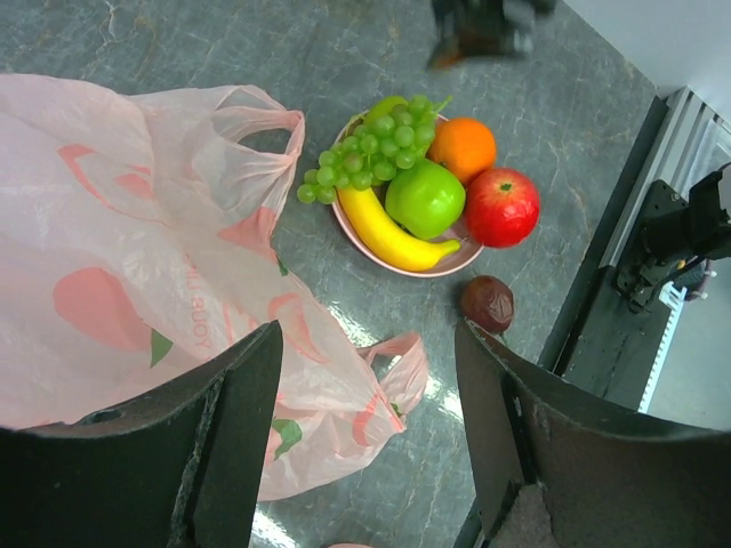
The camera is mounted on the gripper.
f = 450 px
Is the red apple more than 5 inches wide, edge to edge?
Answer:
nope
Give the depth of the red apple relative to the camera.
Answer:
17 inches
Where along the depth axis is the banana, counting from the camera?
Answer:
18 inches
